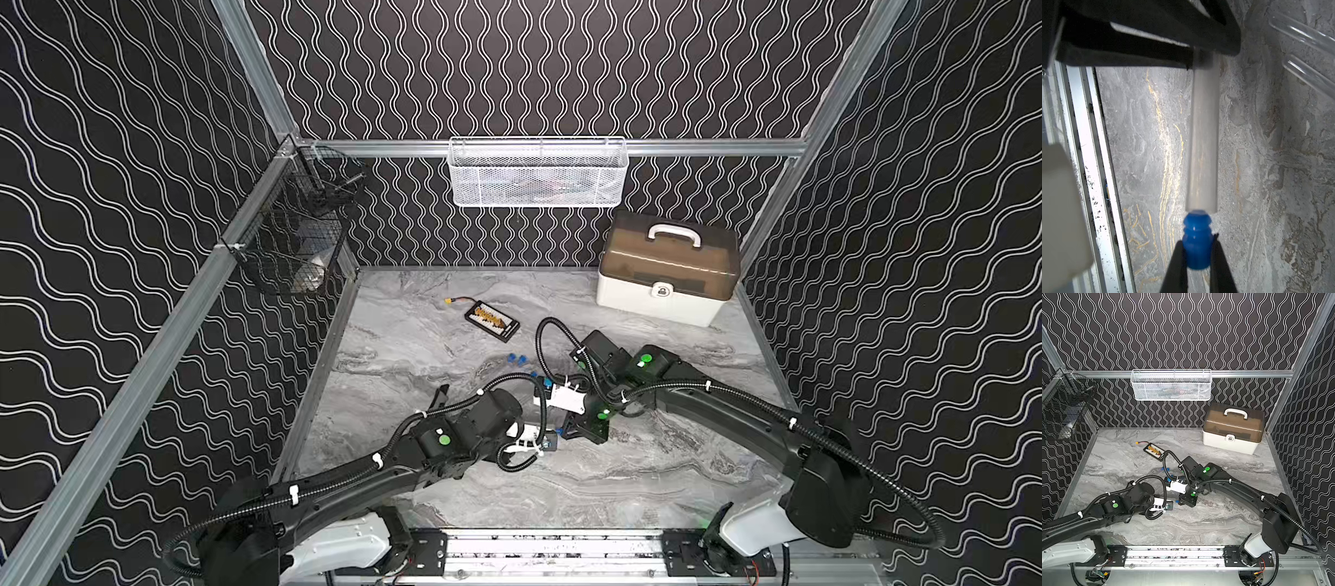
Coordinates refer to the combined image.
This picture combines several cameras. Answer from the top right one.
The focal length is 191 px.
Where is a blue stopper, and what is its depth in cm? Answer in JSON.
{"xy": [1196, 242], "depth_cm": 8.6}
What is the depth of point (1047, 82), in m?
0.262
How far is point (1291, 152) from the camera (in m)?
0.208
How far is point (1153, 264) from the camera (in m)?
0.237
